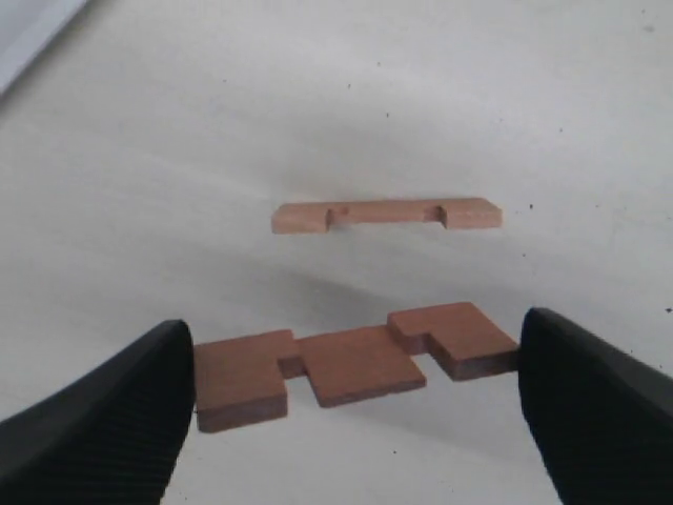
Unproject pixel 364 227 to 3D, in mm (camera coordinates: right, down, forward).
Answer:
(11, -1, 194)

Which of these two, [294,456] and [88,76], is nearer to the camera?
[88,76]

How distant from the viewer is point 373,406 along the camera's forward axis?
0.210m

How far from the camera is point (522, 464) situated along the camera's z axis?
212 mm

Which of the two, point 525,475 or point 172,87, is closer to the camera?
point 172,87

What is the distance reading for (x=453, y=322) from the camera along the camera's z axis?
0.434 ft

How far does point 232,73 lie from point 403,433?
15.5cm

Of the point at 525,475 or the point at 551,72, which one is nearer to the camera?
the point at 551,72

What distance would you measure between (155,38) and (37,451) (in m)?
0.152

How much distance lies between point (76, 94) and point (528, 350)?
0.170 m

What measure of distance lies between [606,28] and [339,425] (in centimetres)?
17.6

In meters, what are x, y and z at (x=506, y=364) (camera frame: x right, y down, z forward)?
(0.039, 0.030, 0.119)

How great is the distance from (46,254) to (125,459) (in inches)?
5.48

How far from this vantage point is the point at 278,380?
0.111 meters

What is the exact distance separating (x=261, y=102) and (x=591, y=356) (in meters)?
0.135

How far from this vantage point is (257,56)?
18.1 cm

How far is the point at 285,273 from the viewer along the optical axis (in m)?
0.199

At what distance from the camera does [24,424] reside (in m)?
0.074

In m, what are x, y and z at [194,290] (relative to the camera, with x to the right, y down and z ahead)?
(-0.055, 0.023, 0.203)

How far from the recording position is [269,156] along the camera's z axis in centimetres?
18.9

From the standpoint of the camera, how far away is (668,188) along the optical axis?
0.185m
